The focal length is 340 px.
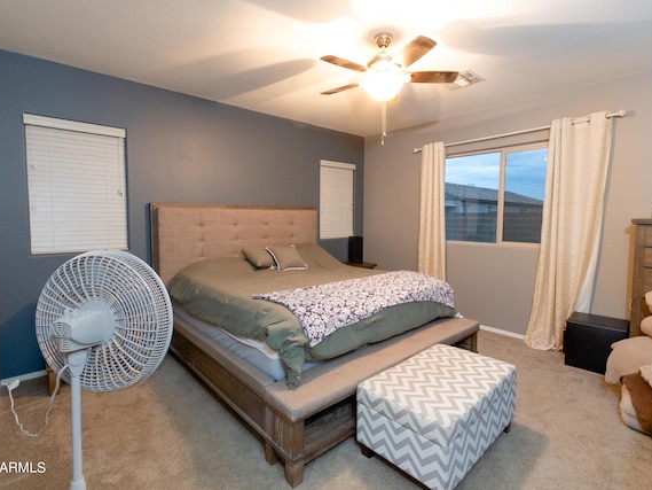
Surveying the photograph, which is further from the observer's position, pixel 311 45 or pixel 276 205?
pixel 276 205

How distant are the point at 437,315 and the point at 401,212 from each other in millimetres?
2138

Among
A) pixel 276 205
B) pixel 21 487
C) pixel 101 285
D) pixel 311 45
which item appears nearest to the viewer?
pixel 101 285

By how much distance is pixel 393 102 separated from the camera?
3.45 m

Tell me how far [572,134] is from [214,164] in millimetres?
3420

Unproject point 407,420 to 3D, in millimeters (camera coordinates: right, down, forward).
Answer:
(368, 791, 1543)

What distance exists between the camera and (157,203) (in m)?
3.17

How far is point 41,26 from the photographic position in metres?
2.17

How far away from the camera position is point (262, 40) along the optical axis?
7.47 ft

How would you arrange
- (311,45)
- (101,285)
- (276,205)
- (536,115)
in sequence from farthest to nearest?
(276,205) → (536,115) → (311,45) → (101,285)

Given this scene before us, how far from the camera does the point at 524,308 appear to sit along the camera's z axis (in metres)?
3.51

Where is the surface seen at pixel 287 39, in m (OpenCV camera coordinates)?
(-0.26, -1.35, 2.26)

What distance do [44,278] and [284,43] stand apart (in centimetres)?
253

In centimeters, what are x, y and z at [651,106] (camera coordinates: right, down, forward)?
(262, -112, 273)

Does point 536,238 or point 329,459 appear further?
point 536,238

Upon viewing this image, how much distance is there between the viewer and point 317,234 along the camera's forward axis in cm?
454

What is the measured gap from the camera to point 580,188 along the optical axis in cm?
305

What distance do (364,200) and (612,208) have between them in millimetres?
2845

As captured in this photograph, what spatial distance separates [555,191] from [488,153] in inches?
34.3

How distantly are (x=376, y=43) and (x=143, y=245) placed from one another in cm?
257

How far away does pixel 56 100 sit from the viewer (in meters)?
2.68

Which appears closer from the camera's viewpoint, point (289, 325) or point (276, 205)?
point (289, 325)

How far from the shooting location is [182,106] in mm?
3296
